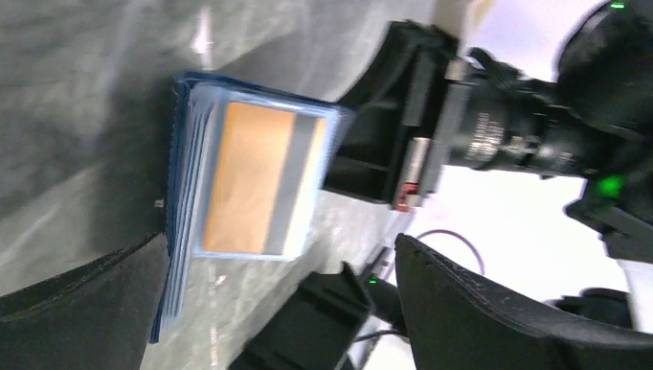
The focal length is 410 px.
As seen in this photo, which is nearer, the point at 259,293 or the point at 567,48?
the point at 567,48

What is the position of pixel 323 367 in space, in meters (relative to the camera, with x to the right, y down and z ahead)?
(-0.003, 0.155, 0.348)

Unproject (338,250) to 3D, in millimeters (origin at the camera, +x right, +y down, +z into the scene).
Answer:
(14, 82, 521)

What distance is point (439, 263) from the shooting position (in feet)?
0.36

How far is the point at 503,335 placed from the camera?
0.07m

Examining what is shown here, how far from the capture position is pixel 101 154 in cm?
15.9

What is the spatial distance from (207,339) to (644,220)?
0.28 meters

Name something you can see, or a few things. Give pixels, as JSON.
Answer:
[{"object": "orange credit card", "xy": [251, 178]}]

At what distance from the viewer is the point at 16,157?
0.13 meters

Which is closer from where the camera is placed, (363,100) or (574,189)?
(363,100)

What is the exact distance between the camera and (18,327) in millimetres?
66

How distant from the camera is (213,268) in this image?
267mm

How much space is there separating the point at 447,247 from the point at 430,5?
582 mm

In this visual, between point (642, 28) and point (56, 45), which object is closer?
point (56, 45)

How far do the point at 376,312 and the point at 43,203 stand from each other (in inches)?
23.87

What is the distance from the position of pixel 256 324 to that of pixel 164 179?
21.4 cm

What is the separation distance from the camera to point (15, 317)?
0.222ft

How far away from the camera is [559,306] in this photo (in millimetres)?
468
